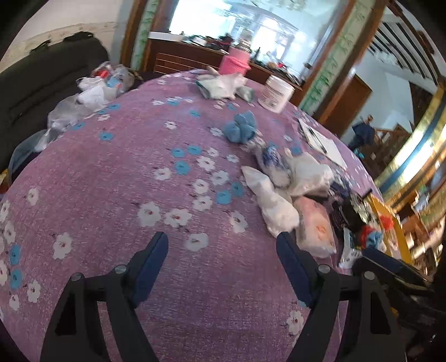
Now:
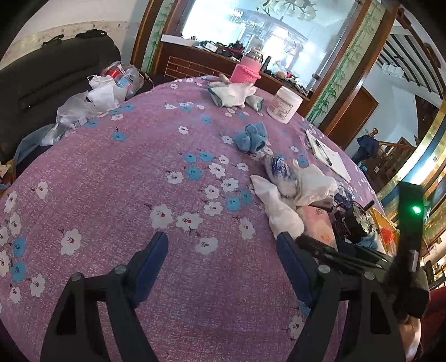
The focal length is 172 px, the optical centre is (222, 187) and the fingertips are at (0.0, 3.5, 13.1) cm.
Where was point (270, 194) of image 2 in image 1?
[262, 185]
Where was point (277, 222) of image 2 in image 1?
[270, 214]
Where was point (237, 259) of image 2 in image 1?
[229, 254]
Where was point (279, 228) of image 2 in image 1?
[273, 220]
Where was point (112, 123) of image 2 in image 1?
[99, 124]
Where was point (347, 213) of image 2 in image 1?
[344, 202]
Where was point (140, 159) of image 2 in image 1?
[127, 157]
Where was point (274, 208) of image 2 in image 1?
[267, 199]
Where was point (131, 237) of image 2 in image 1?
[119, 237]
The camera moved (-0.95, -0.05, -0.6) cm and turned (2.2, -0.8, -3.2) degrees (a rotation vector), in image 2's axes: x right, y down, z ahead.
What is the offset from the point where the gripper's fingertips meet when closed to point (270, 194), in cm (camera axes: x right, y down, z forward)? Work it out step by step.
In image 1: (262, 185)
Lens distortion: small
Without the rotation = (262, 185) rotated by (-2.2, 0.8, 3.2) degrees = (264, 194)
Parallax in x = 264 - 270 = -6 px, too small to triangulate
Estimated depth ~ 20.5 cm
Right of the camera ~ 5.9 cm
Down from the camera ~ 0.8 cm
Offset = (right, down, depth) - fingertips = (5.9, 0.8, 20.5) - (0.0, 3.5, 13.1) = (5.9, -2.7, 7.4) cm
Between the fingers? no
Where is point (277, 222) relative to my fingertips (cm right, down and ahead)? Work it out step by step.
In image 1: (270, 214)
Lens distortion: small
Without the rotation = (270, 214) rotated by (-2.2, 0.8, 3.2) degrees = (271, 224)
Parallax in x = 271 - 277 = -6 px, too small to triangulate
Estimated depth ~ 17.1 cm
Right of the camera ~ 5.8 cm
Down from the camera ~ 3.6 cm
Offset = (right, down, depth) - fingertips = (5.8, 3.6, 17.1) - (0.0, 3.5, 13.1) = (5.8, 0.1, 4.0) cm
Between the fingers? no
